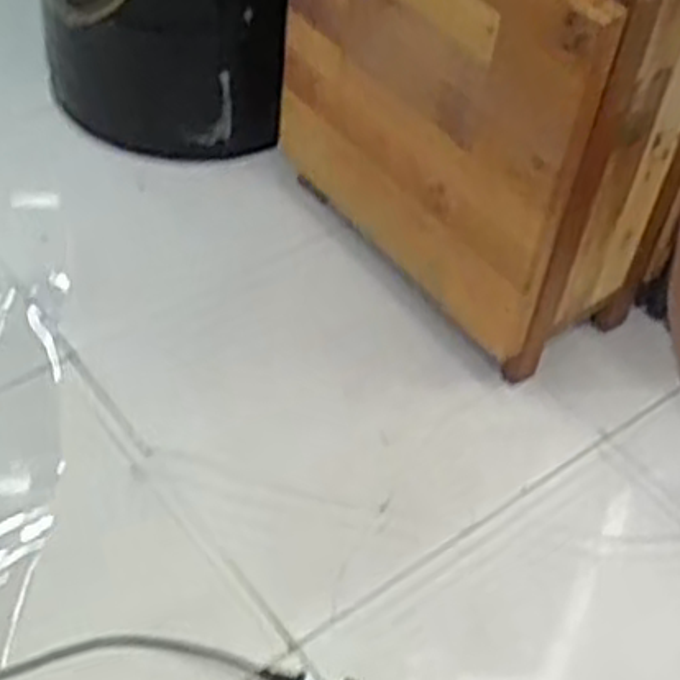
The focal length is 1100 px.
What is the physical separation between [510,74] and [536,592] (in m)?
0.695

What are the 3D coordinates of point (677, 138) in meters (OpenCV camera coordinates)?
(0.468, -0.280, 1.529)

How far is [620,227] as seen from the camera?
160.7 centimetres

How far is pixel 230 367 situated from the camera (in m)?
1.745

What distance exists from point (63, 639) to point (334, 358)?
1.899 feet

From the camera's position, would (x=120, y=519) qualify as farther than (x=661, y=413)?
No

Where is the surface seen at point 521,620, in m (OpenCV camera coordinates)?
(0.243, 0.374, 1.500)

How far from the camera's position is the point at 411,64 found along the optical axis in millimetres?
1611

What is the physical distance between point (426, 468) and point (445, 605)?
0.208m

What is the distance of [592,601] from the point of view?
4.994 feet

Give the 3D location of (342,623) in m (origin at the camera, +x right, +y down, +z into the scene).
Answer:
(0.003, 0.374, 1.472)

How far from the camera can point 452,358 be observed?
1780 millimetres

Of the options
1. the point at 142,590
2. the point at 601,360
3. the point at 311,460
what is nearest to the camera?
the point at 142,590

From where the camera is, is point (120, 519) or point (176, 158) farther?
point (176, 158)

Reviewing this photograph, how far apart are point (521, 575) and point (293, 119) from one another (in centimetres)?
78.3

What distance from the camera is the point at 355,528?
1.559 meters

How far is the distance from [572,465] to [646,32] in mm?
667

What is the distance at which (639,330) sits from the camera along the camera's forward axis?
183.1 cm

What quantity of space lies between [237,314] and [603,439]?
62.9cm

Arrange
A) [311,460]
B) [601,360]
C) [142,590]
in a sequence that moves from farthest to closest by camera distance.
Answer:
[601,360], [311,460], [142,590]

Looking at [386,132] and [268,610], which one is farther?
[386,132]

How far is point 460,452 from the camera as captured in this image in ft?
5.439

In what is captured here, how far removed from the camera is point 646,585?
1.533 meters
